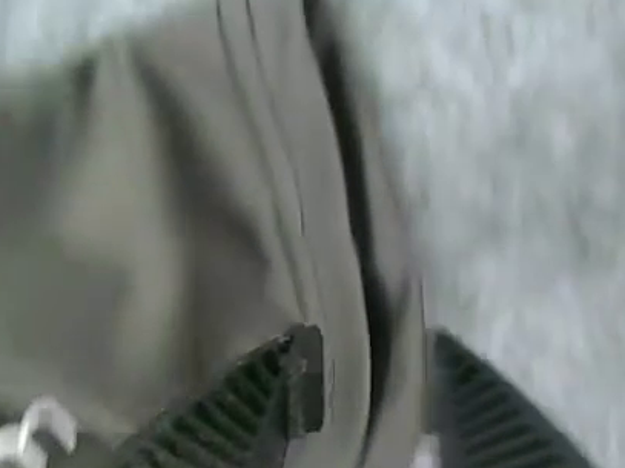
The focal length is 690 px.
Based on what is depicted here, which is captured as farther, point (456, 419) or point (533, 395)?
point (533, 395)

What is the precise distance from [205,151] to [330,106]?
0.095ft

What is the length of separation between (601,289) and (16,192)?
0.452 feet

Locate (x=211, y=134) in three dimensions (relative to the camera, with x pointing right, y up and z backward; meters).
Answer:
(-0.022, 0.022, -0.152)

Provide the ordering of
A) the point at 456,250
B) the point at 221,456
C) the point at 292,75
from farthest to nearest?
the point at 456,250
the point at 292,75
the point at 221,456

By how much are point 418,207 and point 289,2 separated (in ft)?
0.18

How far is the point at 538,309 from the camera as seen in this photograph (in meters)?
0.17

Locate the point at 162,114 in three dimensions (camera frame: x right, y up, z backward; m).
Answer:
(-0.032, 0.025, -0.150)

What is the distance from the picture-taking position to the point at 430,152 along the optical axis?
16.2 centimetres

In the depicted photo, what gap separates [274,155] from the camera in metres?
0.15

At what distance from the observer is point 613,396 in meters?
0.18

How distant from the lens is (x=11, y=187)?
15.2cm

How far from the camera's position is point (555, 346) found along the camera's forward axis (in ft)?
0.57

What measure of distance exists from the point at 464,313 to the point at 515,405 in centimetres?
6.8

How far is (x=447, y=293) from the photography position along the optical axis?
172mm

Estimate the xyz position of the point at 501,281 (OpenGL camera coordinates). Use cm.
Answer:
(4.7, -1.2, -17.0)

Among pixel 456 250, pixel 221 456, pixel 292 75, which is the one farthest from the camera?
pixel 456 250

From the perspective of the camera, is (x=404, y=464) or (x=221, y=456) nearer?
(x=221, y=456)

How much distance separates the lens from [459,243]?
0.17m

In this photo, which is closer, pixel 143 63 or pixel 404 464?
pixel 143 63

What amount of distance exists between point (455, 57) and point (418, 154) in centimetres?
2.3

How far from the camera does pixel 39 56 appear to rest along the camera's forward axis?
158mm

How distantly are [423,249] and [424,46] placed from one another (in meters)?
0.05
